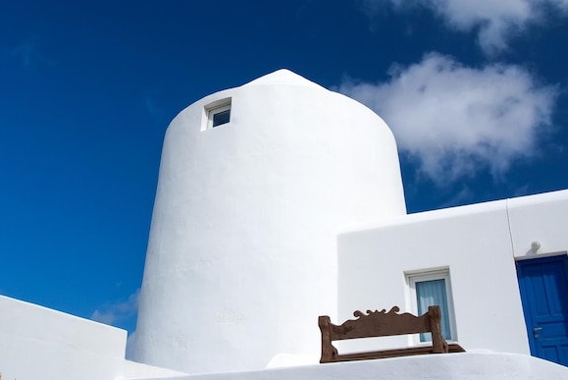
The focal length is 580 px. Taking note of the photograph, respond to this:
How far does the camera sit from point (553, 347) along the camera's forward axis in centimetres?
859

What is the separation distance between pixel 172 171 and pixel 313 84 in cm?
396

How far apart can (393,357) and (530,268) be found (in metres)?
3.86

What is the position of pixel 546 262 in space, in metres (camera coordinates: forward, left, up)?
(9.06, -4.13, -1.14)

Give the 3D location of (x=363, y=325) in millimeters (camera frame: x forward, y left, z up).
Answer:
(6837, -936, -1595)

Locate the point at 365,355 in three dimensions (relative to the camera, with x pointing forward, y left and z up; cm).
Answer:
(685, -96, -196)

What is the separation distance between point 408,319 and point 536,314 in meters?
3.31

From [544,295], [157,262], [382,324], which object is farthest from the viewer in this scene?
[157,262]

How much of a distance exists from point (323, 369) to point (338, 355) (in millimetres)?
418

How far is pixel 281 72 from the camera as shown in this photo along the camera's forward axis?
14.4 m

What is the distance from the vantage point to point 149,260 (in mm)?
11923

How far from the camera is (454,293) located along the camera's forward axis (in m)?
9.37

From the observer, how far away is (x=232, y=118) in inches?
482

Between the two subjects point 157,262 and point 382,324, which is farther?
point 157,262

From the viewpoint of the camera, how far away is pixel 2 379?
6.60 metres

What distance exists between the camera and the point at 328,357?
6881mm

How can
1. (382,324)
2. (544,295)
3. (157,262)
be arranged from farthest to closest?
(157,262) → (544,295) → (382,324)

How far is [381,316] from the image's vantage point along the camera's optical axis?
6.79 metres

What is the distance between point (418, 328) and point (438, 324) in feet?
0.81

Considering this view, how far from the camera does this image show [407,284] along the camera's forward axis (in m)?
9.99

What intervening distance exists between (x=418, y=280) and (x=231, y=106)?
5.43m

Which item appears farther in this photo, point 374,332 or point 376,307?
point 376,307

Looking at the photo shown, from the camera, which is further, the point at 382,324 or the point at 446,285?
the point at 446,285
